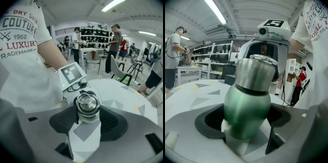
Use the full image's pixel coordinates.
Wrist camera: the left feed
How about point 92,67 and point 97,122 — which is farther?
point 92,67

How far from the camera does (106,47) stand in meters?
2.435

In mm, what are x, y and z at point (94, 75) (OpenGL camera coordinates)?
(467, 218, -1598)

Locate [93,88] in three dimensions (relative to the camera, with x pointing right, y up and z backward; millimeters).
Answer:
(46, -28, -186)

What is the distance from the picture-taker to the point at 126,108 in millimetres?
159

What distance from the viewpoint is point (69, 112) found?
87mm

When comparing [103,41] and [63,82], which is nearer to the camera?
[63,82]

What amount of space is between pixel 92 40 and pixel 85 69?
6.367ft

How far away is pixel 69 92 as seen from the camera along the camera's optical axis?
16.1 centimetres

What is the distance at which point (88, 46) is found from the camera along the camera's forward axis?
2407mm

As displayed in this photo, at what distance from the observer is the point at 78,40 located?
2.117 m

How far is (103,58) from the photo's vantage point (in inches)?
105.94

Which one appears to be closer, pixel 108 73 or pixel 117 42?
pixel 117 42

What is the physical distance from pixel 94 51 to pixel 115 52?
58.9cm

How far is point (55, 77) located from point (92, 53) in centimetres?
162.5

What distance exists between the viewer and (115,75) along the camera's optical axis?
66.8 cm

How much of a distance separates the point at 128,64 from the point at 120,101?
11.587 ft

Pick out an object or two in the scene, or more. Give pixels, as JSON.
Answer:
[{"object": "lid", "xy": [87, 107]}]
